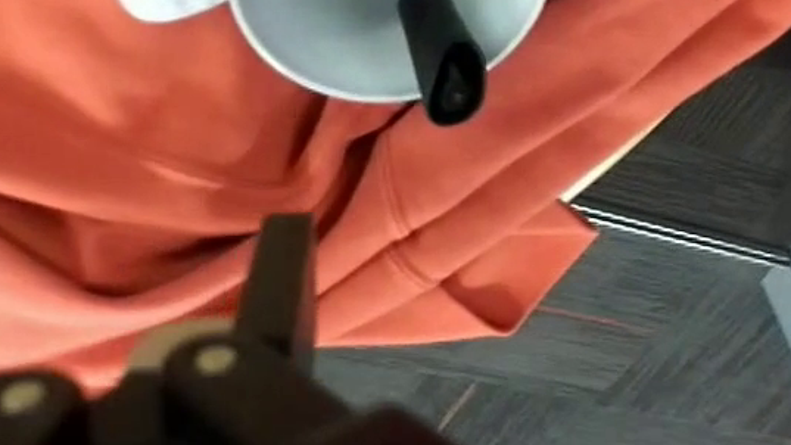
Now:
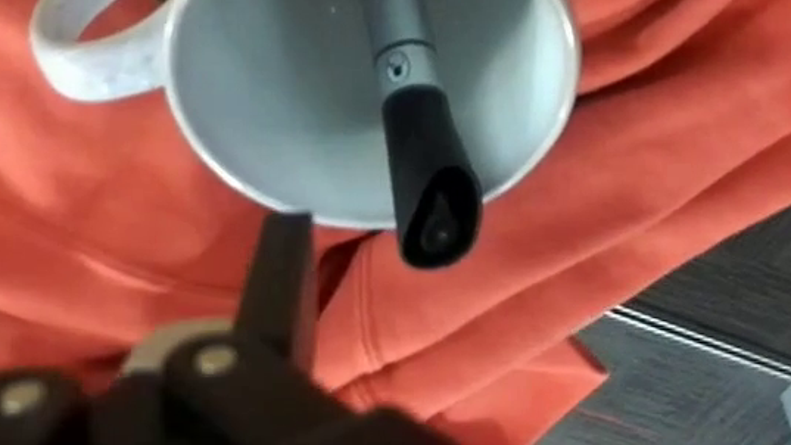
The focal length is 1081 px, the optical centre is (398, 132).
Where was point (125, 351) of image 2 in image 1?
[192, 243]
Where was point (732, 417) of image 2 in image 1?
[718, 307]
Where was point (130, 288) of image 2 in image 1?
[193, 186]
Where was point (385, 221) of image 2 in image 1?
[410, 94]
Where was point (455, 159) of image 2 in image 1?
[461, 37]
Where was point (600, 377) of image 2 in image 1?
[590, 236]
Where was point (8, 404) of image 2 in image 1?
on the gripper
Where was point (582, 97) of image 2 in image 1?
out of view
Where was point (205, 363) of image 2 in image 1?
on the gripper
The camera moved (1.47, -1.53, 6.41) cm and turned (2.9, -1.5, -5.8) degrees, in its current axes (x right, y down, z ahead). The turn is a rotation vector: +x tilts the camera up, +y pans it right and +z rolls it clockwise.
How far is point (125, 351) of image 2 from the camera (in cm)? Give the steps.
In image 1: (192, 243)
Lens distortion: small
With the camera's turn undone = (192, 243) rotated by (-2.9, 1.5, 5.8) degrees = (207, 278)
Shift in x = 207 − 125 = 82 px
Pixels from centre = 207 − 398 = -191 px
Depth = (focal length × move right − pixels from centre × move ahead) / shift = (1081 × 1.47 − (-191) × 6.41) / 82 = (1589.07 − (-1224.31)) / 82 = 2813.38 / 82 = 34.3 cm
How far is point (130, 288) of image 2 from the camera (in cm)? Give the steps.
In image 1: (193, 186)
Lens distortion: small
With the camera's turn undone = (193, 186) rotated by (-2.9, 1.5, 5.8) degrees = (214, 221)
Shift in x = 214 − 130 = 84 px
Pixels from centre = 214 − 398 = -184 px
Depth = (focal length × move right − pixels from centre × move ahead) / shift = (1081 × 1.47 − (-184) × 6.41) / 84 = (1589.07 − (-1179.44)) / 84 = 2768.51 / 84 = 33.0 cm
